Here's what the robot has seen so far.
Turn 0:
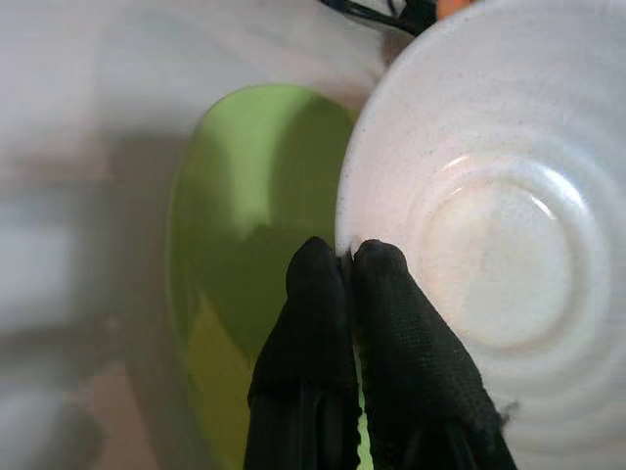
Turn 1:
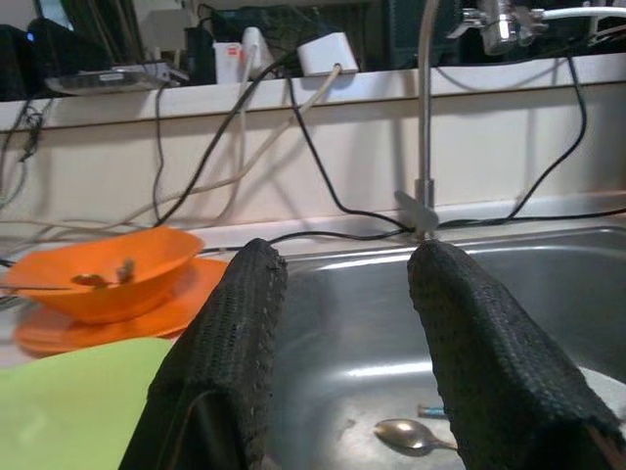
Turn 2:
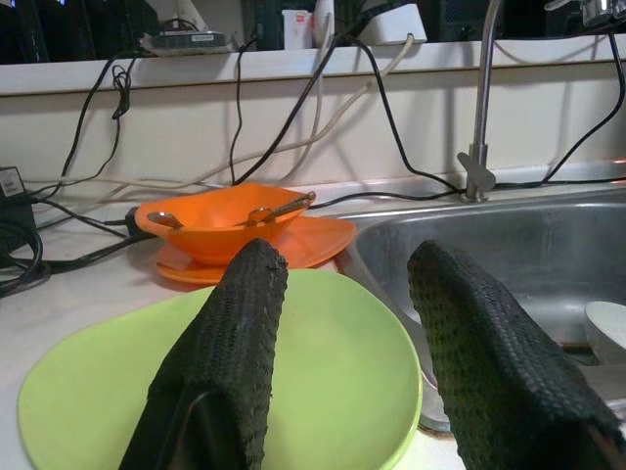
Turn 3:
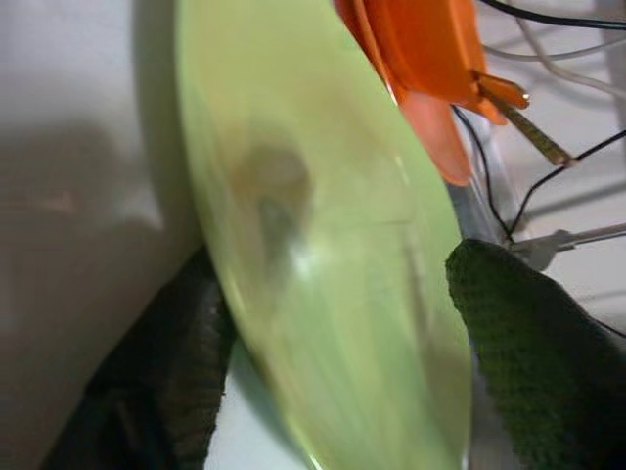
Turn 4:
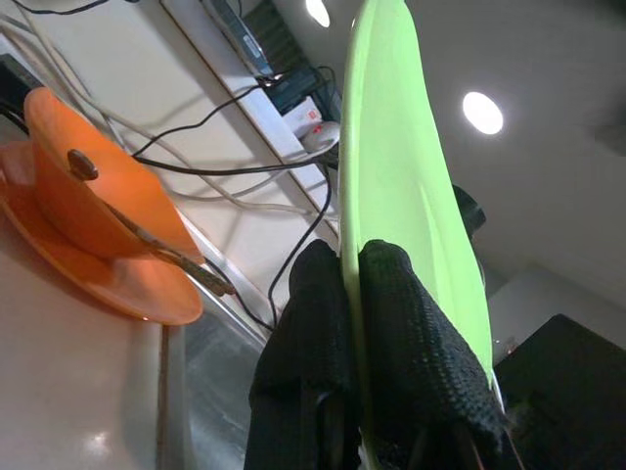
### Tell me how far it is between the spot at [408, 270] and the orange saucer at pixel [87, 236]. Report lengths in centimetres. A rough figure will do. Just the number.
30

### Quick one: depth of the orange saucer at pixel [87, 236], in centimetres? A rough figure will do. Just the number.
30

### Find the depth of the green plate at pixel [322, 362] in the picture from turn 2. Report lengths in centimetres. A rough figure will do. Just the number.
25

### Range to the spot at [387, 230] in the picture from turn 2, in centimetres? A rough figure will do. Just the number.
54

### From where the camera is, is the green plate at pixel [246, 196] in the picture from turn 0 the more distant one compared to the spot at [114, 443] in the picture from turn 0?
yep

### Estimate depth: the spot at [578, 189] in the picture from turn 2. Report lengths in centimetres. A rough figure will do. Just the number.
65

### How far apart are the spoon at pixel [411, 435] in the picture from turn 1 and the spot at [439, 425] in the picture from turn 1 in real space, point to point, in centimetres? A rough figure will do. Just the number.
4

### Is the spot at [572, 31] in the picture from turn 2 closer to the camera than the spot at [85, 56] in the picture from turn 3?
nope

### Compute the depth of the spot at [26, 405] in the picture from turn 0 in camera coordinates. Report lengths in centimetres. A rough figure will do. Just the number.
10

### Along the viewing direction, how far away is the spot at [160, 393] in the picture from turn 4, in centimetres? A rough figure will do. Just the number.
28

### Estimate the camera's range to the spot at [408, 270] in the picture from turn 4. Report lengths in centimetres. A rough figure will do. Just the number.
8

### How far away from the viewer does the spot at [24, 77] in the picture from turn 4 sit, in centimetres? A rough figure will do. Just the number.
41

